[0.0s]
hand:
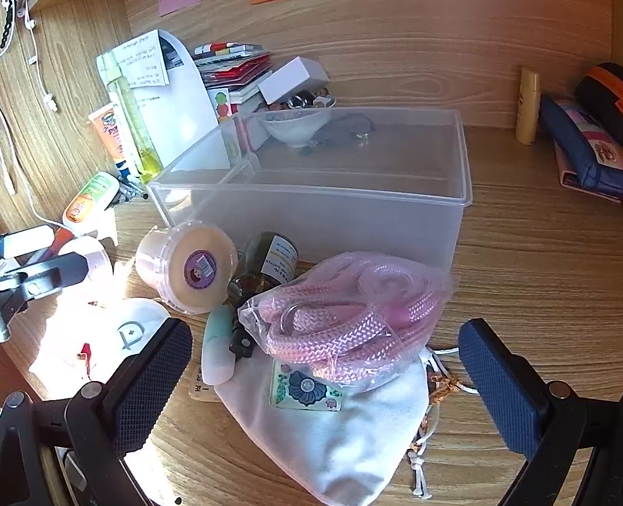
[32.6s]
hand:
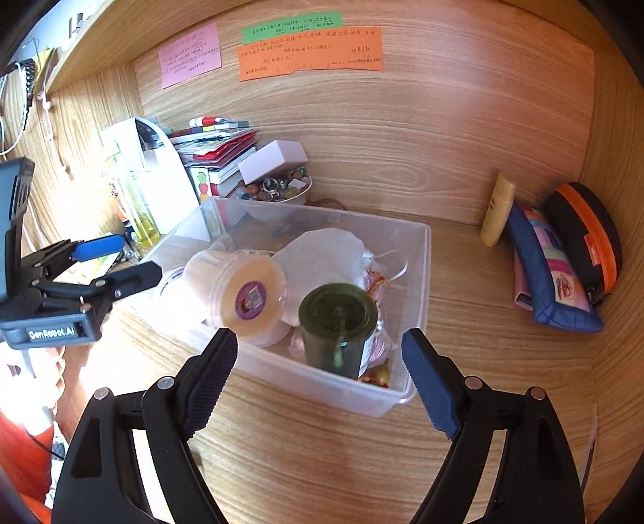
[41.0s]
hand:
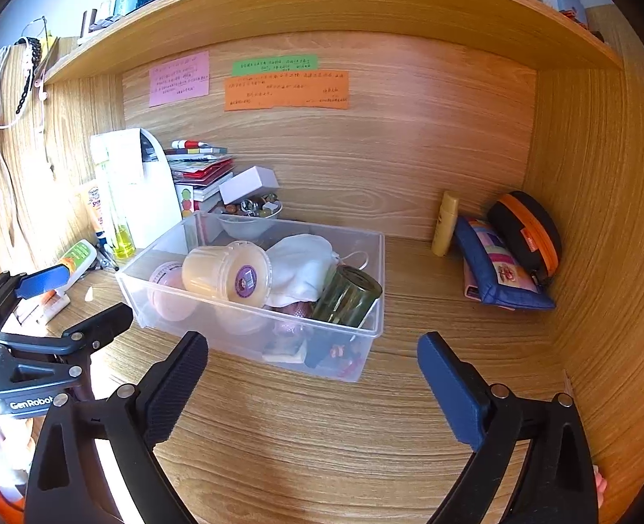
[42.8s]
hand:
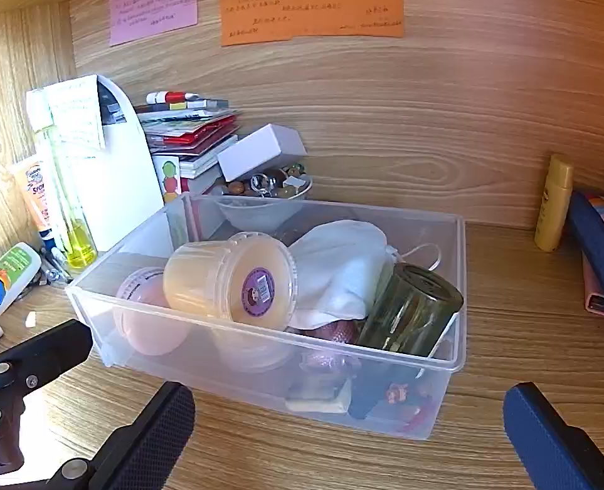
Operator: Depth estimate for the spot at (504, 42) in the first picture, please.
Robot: roughly 29.0 cm
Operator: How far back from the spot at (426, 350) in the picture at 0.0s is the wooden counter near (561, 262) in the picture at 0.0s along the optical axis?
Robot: roughly 3.8 cm
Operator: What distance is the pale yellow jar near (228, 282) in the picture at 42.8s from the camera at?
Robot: roughly 20.3 cm
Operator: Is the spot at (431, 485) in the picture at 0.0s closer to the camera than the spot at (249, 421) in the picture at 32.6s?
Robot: yes
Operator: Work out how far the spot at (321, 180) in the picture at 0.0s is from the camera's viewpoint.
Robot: roughly 34.2 cm
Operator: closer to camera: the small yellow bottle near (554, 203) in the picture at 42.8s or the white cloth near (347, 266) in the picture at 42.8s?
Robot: the white cloth
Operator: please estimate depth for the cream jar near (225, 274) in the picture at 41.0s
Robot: roughly 19.9 cm
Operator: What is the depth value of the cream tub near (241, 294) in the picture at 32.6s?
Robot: roughly 16.2 cm
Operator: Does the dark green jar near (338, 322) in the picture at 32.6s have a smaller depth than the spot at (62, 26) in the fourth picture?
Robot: yes
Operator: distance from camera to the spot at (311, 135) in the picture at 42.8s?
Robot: roughly 43.6 cm
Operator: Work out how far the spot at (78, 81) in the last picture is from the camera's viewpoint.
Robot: roughly 29.5 cm
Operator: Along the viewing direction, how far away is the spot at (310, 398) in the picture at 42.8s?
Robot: roughly 20.8 cm
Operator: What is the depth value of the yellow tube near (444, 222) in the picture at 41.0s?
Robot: roughly 37.3 cm
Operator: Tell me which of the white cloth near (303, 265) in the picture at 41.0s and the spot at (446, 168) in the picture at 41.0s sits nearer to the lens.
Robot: the white cloth near (303, 265) in the picture at 41.0s
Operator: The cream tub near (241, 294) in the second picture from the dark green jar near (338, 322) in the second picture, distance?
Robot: roughly 7.5 cm
